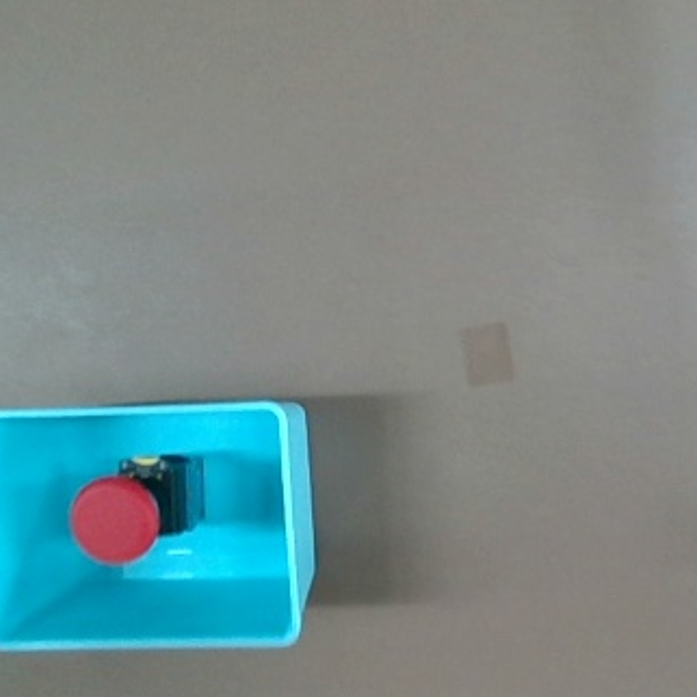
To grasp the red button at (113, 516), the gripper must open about 3.7 cm.
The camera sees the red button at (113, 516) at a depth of 35.4 cm.
